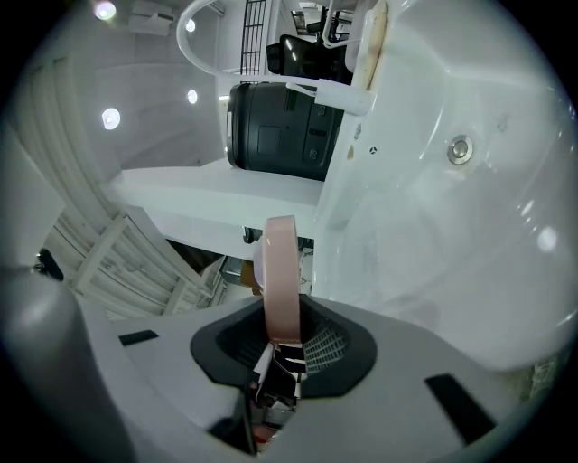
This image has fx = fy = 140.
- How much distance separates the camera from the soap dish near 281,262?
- Approx. 0.10 meters.
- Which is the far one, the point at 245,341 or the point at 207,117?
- The point at 207,117.
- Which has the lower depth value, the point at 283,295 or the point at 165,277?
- The point at 283,295.
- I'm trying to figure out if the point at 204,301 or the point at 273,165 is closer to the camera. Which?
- The point at 273,165.
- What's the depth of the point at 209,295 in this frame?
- Approx. 3.12 meters.
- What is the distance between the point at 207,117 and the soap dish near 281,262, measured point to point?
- Approx. 5.97 meters.
